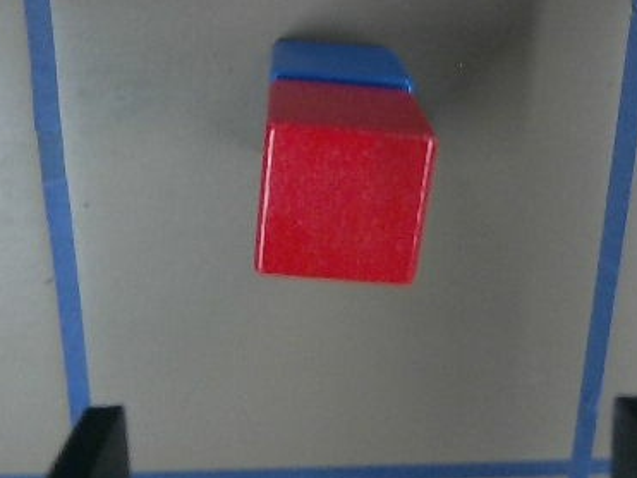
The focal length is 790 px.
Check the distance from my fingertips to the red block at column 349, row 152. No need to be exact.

3 in.

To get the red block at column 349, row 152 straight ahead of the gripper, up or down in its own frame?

Up.

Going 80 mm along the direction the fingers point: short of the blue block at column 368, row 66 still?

Yes.

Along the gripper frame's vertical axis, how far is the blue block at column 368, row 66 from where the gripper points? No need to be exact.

Up: 3 in.

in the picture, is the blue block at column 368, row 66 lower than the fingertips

No.

